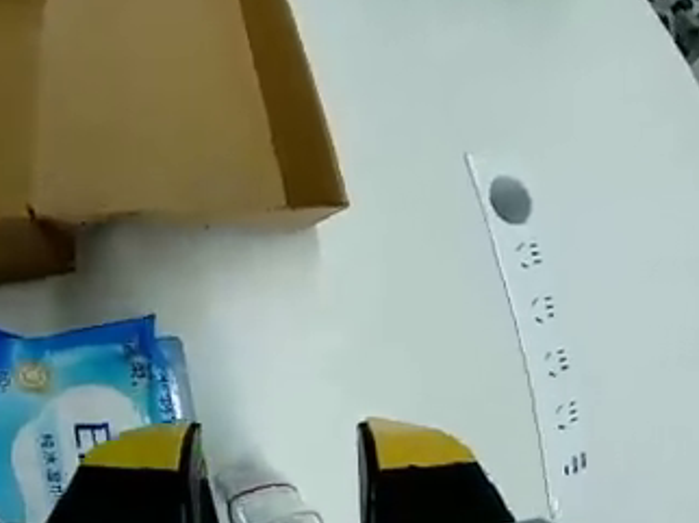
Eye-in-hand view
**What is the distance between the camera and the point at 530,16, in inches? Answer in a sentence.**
The point at 530,16 is at a depth of 17.4 in.

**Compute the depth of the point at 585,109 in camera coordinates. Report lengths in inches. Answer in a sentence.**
The camera sees the point at 585,109 at a depth of 16.4 in.

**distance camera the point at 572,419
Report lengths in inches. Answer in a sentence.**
The estimated depth of the point at 572,419 from the camera is 12.1 in.

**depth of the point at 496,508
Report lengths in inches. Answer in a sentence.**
The camera depth at the point at 496,508 is 2.9 in.

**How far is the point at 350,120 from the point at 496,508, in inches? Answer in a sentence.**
A straight line from the point at 350,120 to the point at 496,508 would be 11.2 in long.

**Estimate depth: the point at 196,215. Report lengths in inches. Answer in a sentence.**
By my estimate, the point at 196,215 is 7.7 in from the camera.

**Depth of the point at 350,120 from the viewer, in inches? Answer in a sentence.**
The point at 350,120 appears at a camera distance of 12.5 in.

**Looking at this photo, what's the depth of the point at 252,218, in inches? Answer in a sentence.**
The distance between the camera and the point at 252,218 comes out to 8.6 in.

